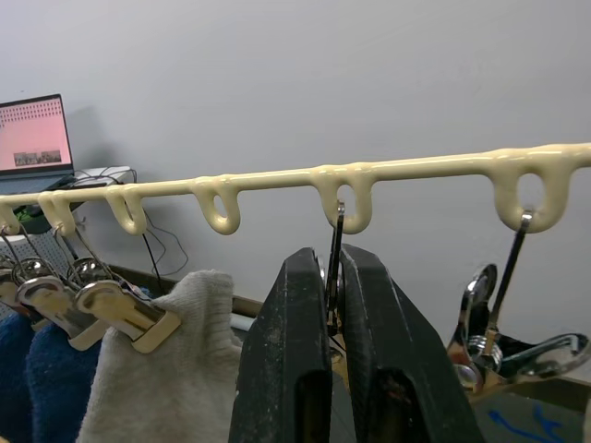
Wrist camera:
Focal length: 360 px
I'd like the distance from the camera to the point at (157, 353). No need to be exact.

~13 cm

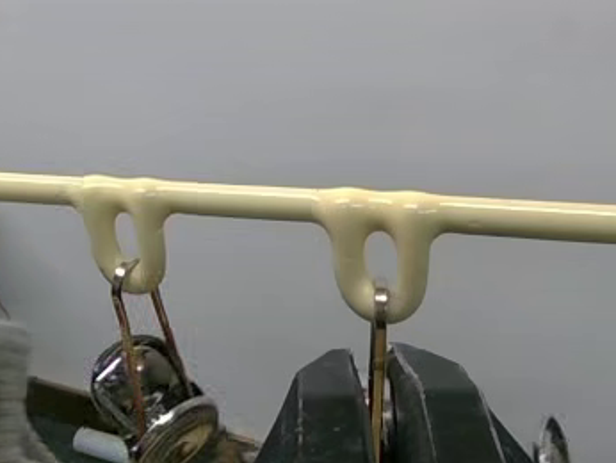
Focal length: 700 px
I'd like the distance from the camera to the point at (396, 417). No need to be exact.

~9 cm

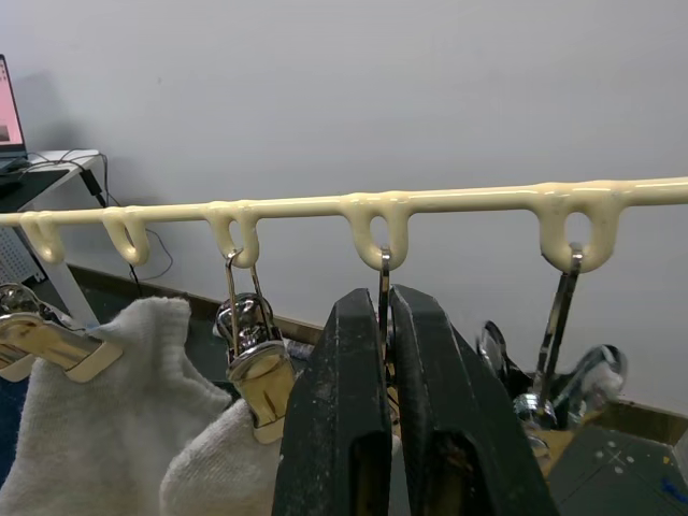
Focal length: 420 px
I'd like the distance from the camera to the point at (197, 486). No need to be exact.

~14 cm

